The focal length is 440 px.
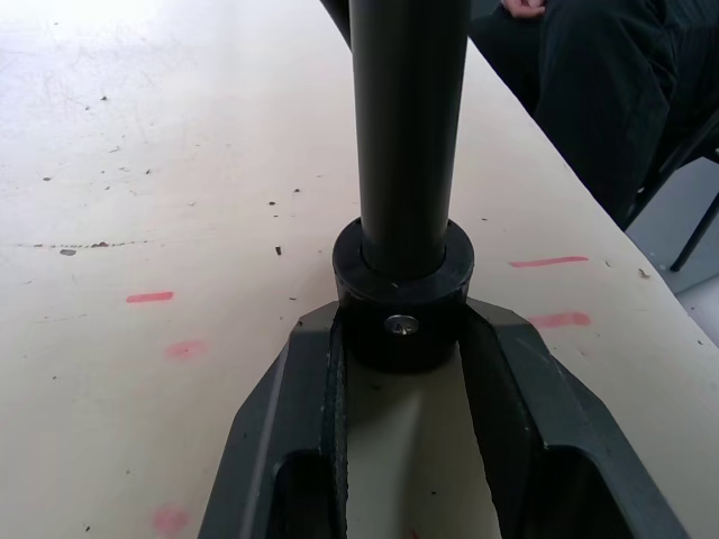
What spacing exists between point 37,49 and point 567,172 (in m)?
0.266

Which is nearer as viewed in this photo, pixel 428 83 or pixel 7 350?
pixel 428 83

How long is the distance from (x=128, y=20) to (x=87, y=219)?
0.607 feet

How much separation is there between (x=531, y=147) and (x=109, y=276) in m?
0.150

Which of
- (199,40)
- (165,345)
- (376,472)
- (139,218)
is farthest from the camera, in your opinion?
(199,40)

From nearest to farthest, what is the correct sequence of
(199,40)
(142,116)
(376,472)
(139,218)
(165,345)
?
(376,472)
(165,345)
(139,218)
(142,116)
(199,40)

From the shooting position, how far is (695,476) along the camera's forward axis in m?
0.085

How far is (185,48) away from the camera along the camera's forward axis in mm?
228

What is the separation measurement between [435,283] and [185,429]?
5.9cm

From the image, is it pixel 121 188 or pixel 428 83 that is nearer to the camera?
pixel 428 83

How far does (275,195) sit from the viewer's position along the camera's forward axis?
0.472ft

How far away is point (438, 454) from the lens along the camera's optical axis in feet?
0.288

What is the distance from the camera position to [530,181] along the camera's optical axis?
152mm

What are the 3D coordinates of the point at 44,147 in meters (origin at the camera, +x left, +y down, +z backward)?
(0.120, -0.046, -0.164)

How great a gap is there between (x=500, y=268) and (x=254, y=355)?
0.070 meters

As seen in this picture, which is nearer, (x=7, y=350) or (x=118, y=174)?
(x=7, y=350)

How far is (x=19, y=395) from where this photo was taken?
0.098m

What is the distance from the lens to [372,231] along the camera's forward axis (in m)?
0.080

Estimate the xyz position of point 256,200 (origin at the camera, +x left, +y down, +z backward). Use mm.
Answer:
(34, -22, -143)

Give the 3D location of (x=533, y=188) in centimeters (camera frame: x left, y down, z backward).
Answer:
(-5.9, -2.8, -15.0)

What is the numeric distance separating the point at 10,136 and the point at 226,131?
8.4 centimetres

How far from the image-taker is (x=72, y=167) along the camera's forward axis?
15.5cm

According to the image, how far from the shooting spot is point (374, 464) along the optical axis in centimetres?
8.6
